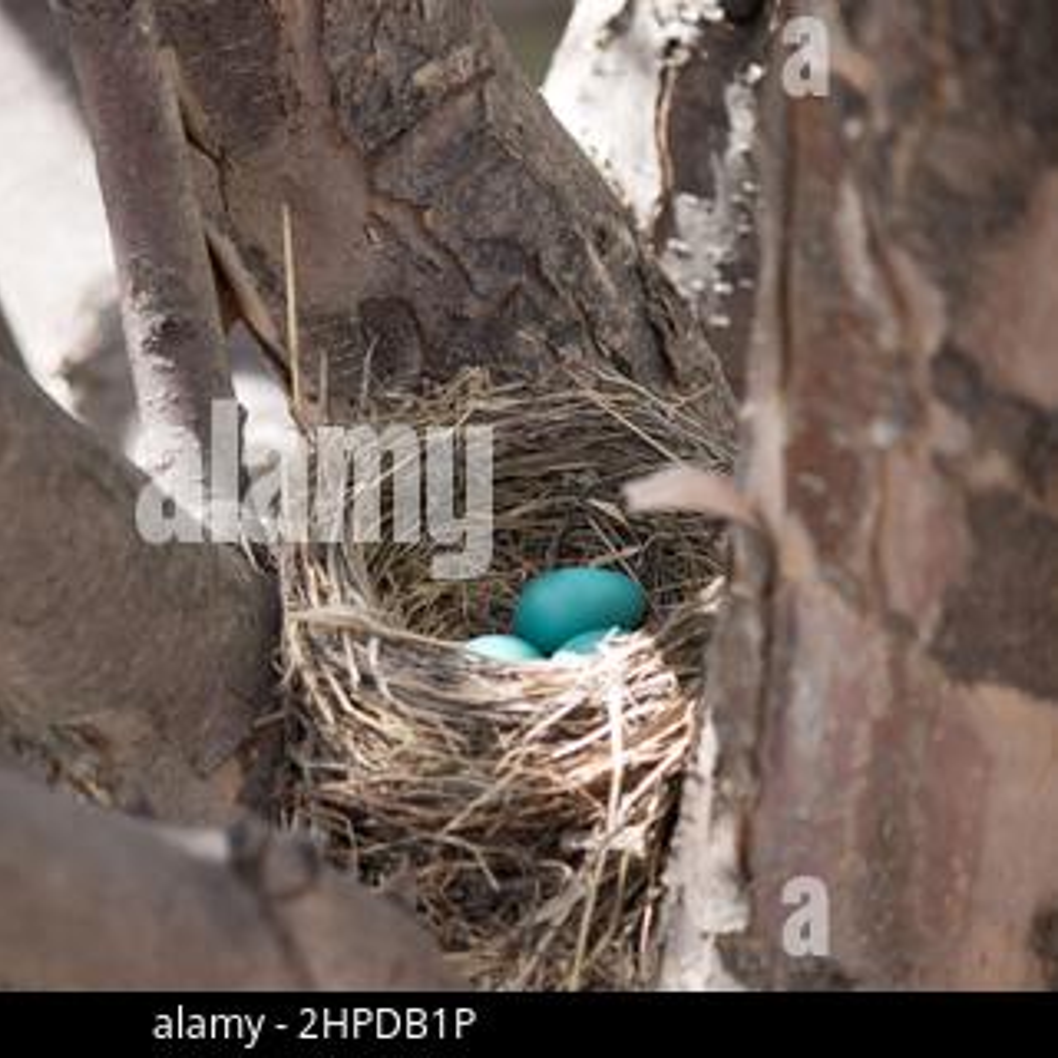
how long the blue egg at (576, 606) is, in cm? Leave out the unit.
2.8
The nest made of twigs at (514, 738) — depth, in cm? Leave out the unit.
77.6
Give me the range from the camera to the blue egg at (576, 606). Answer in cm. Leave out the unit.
84.9
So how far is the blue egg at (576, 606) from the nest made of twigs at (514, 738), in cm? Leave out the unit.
7.9
